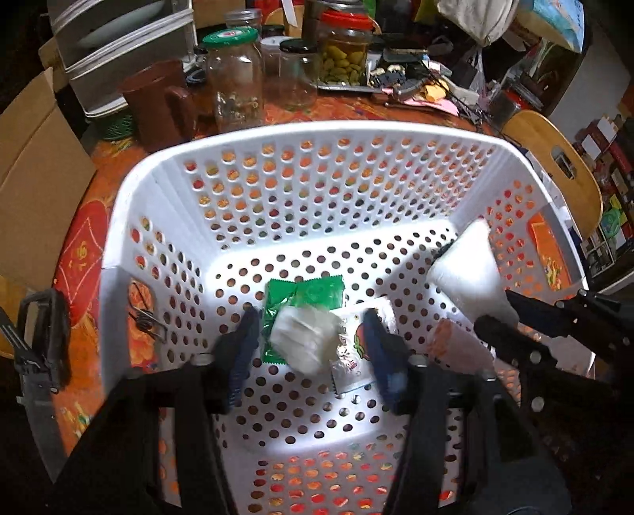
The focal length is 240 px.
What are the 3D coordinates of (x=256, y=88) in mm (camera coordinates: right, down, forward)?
(-65, -190, 236)

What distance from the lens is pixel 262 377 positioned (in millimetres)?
169

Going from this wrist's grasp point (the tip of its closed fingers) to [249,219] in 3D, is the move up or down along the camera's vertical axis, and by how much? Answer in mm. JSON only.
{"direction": "up", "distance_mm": 57}

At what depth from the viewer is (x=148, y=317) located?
0.327ft

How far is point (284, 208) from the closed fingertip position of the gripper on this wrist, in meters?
0.08

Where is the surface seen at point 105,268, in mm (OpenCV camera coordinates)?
(-90, 8, 78)

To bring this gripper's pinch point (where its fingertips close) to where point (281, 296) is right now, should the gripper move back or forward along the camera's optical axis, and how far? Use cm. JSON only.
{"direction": "forward", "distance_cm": 5.2}

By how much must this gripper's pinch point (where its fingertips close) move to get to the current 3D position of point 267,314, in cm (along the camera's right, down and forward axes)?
(-3.3, 1.5, 5.0)

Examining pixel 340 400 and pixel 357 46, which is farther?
pixel 357 46

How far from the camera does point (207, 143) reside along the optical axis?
0.374ft

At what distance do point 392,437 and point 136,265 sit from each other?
207 millimetres

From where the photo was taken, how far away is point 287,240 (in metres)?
0.21

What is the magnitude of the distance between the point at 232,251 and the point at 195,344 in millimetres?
86

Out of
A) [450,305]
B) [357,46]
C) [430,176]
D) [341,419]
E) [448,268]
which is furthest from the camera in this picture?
[357,46]

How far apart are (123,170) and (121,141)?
0.09m

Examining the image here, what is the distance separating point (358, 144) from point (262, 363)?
0.17m

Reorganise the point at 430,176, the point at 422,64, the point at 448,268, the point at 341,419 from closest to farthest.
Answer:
the point at 448,268, the point at 341,419, the point at 430,176, the point at 422,64

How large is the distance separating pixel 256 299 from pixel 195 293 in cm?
4.9

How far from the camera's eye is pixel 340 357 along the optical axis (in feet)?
0.54

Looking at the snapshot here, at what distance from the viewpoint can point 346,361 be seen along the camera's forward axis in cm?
16.4

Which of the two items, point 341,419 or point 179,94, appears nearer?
point 341,419

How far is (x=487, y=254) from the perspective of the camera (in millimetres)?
137

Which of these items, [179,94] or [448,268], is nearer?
[448,268]

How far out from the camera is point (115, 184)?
0.24m

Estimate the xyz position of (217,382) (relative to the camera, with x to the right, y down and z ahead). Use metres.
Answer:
(-0.030, 0.043, 0.067)

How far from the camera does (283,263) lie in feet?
0.68

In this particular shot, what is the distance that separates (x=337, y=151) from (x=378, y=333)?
106mm
